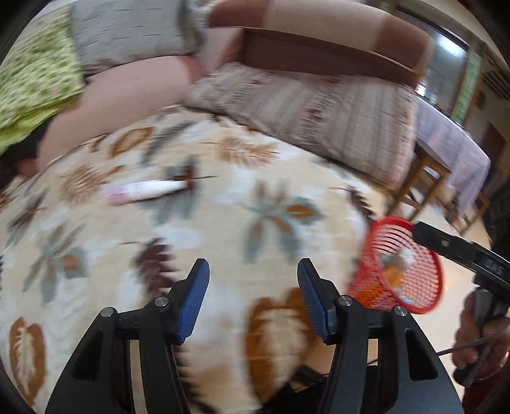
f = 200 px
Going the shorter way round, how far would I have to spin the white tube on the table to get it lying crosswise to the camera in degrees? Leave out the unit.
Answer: 15
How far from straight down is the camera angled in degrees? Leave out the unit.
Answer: 44
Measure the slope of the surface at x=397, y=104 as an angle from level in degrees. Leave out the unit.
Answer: 45
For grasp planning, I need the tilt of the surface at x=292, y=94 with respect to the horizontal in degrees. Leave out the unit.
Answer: 25
